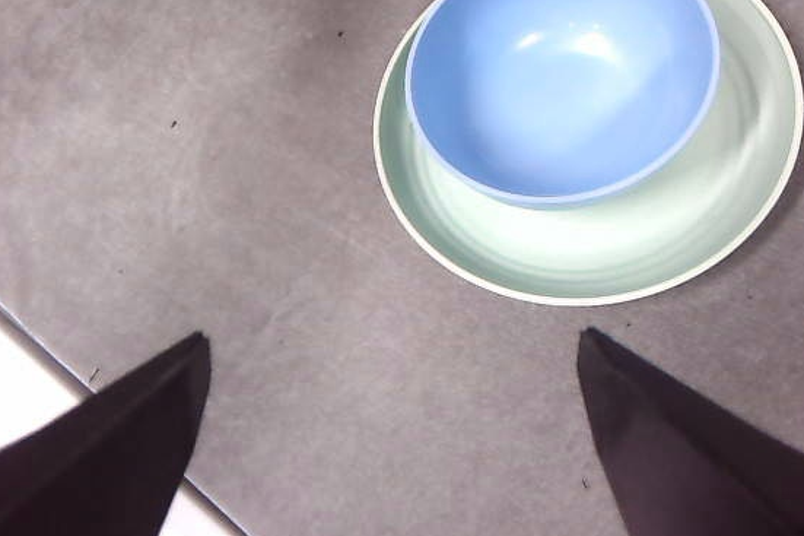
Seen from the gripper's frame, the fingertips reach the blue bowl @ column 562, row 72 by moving 9cm right, 0cm up and 26cm forward.
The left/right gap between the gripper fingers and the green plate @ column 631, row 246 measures 11cm right.
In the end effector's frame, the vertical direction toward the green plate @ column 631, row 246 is down.
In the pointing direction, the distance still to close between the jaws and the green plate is 18cm.
